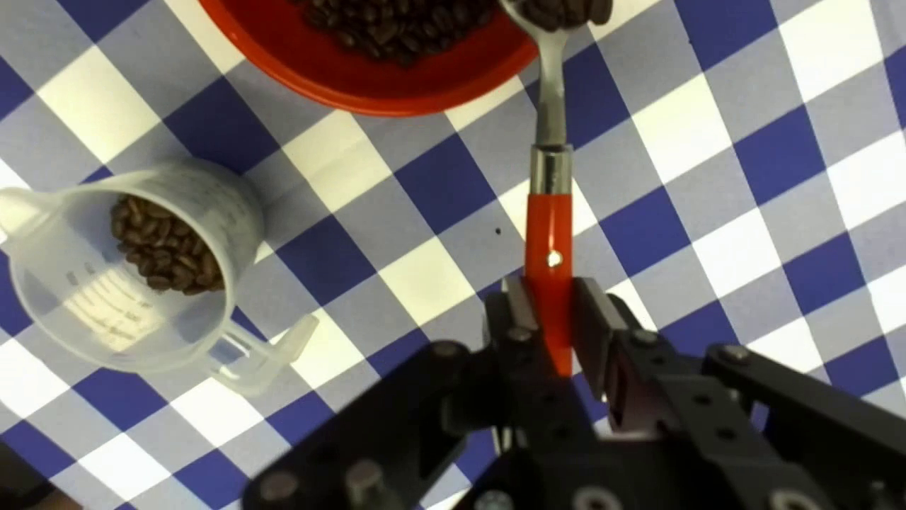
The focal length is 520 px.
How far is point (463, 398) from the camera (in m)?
0.118
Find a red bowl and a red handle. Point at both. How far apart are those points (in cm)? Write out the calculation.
Red bowl: pixel (363, 86), depth ≈ 22.7 cm
Red handle: pixel (548, 229), depth ≈ 15.9 cm
Offset in the image plane ≈ 9.5 cm
Depth offset = 22.7 − 15.9 = 6.8 cm
Distance = √(offset in the image plane² + depth offset²) = √(9.5² + 6.8²) = 11.7 cm
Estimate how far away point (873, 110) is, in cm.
27.7
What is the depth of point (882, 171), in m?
0.291
